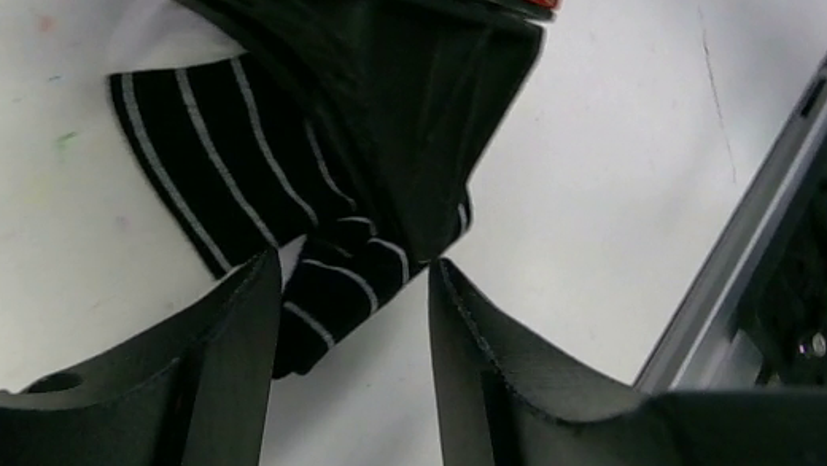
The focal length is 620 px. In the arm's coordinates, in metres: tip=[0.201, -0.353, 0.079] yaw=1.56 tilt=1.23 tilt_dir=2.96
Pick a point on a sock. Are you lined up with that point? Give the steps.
Sock: at (237, 183)
Spot straight below the gripper: (302, 289)
Error right in the picture ≈ -0.016 m
Error up in the picture ≈ 0.037 m
Picture right, in the arm's axes = (cos(yaw), sin(yaw)) = (cos(1.56), sin(1.56)) = (0.011, 1.000)
Picture up, in the arm's axes = (-sin(yaw), cos(yaw)) = (-1.000, 0.011)
Move = error right × picture right + error up × picture up = -0.016 × (0.011, 1.000) + 0.037 × (-1.000, 0.011) = (-0.037, -0.016) m
New position = tip + move = (0.201, -0.353) + (-0.037, -0.016) = (0.164, -0.369) m
Length of the move = √((-0.037)² + (-0.016)²) = 0.040 m
Lined up (within 0.02 m)? 0.040 ≥ 0.02, so no
